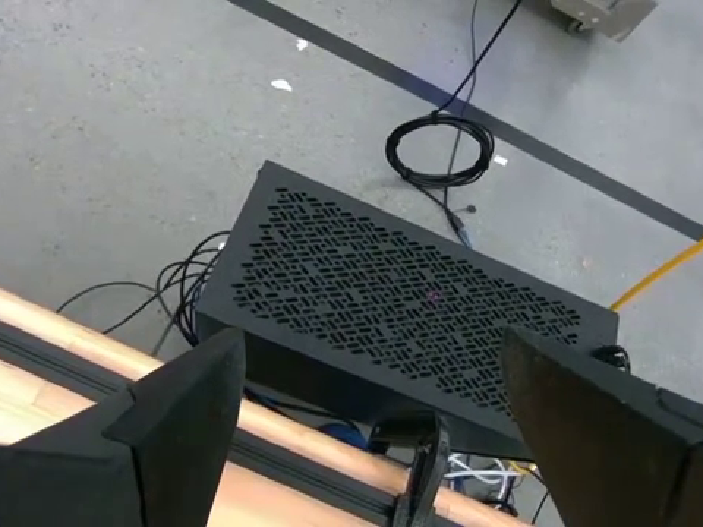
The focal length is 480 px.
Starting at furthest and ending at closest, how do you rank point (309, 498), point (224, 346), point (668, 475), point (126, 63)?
point (126, 63) > point (309, 498) > point (224, 346) > point (668, 475)

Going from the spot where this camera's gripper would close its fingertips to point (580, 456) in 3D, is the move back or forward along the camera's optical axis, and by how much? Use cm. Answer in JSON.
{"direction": "back", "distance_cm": 3.0}

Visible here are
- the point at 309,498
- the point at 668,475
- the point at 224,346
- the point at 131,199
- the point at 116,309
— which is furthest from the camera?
the point at 131,199

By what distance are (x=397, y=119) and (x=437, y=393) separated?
1064mm

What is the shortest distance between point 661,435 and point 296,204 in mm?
631

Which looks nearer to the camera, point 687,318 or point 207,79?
point 207,79

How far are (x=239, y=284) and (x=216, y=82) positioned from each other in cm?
97.2

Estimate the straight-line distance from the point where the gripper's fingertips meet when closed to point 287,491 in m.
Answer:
0.235

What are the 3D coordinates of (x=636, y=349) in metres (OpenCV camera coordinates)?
(0.876, 0.264, 1.502)

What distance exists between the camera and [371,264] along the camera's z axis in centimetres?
67.8

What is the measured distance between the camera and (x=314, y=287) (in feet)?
2.116

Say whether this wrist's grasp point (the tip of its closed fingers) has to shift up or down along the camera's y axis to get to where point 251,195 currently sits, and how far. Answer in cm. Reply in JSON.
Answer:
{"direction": "up", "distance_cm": 11.5}

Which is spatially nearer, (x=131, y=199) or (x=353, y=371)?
(x=353, y=371)

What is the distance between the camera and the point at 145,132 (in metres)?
1.270

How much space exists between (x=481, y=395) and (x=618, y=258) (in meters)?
1.165

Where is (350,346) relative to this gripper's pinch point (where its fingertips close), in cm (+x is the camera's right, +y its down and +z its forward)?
(-0.6, 9.1, 52.5)

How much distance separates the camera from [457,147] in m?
1.515

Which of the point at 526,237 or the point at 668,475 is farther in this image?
the point at 526,237

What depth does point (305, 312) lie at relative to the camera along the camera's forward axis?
0.632 meters

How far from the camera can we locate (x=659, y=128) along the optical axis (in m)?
1.809

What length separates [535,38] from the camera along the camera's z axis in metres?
1.783

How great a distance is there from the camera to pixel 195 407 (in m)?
0.075

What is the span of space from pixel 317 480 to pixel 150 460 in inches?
10.44

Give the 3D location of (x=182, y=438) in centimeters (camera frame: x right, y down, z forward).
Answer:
(-2.6, 2.7, 7.1)

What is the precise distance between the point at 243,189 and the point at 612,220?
1211 mm

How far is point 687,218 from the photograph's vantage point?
67.28 inches

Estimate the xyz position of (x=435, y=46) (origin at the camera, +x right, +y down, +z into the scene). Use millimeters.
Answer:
(286, -742, 1637)
